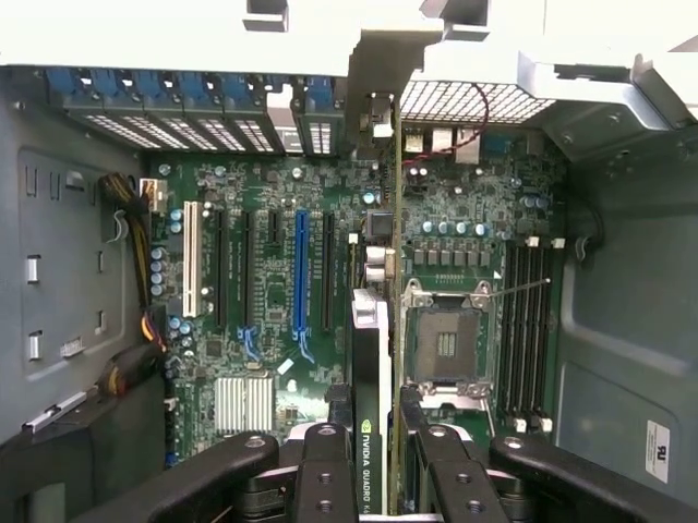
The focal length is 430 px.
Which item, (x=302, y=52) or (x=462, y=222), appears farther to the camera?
(x=462, y=222)

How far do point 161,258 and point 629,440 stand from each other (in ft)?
1.129

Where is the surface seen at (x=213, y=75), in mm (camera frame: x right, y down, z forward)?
(-65, -93, 206)

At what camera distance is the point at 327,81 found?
7.85 inches

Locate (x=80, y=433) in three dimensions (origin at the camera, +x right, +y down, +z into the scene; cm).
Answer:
(-13.7, 8.5, 21.8)

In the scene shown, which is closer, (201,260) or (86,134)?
(86,134)

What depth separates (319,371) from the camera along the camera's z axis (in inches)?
13.35

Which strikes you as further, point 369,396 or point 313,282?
point 313,282

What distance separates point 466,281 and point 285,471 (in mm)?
268

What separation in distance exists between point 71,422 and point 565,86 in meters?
0.299

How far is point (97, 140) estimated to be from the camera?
0.262 m

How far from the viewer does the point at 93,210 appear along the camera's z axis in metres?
0.262

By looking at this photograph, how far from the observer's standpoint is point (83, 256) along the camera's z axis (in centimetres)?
25.3

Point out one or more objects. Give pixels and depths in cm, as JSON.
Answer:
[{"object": "motherboard", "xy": [273, 282], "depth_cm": 33.4}, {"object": "gpu", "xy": [368, 360], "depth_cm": 12.9}]

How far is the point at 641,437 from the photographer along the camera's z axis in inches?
10.00

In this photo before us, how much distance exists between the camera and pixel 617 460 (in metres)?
0.273

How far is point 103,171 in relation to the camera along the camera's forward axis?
0.891 feet

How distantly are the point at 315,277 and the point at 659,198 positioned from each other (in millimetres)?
228
